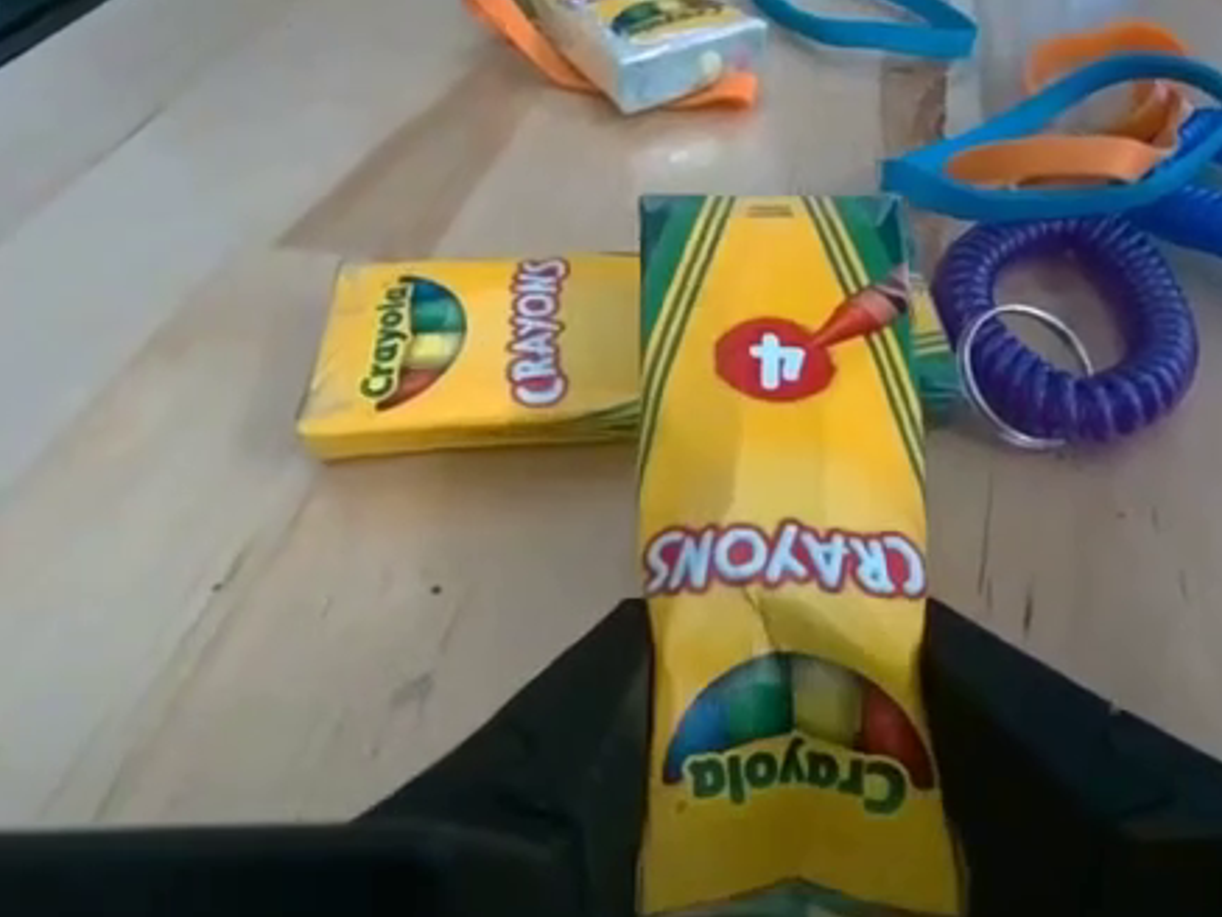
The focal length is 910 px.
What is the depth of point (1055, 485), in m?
0.14
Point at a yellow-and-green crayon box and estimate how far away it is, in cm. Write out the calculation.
Pixel: (801, 834)
Endpoints: (645, 565), (924, 563)
Size in the image = √((924 - 645)² + (565 - 563)²) = 279 px
True size ≈ 3.0 cm
Depth = focal length × true size / size in the image = 910 × 3.0 / 279 = 9.8 cm
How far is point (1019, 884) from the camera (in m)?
0.07
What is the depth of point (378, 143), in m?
0.18
